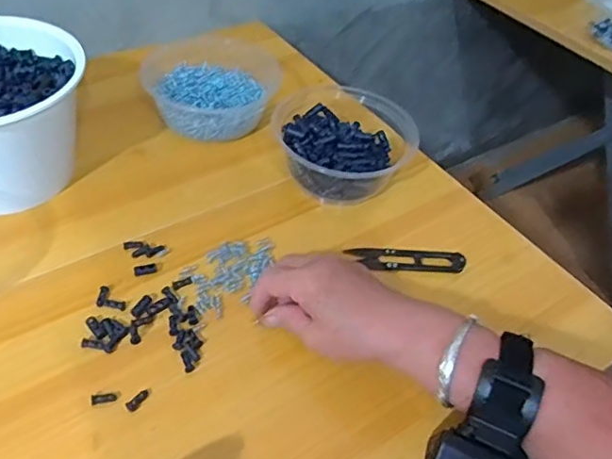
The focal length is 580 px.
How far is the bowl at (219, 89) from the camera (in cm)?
62.1
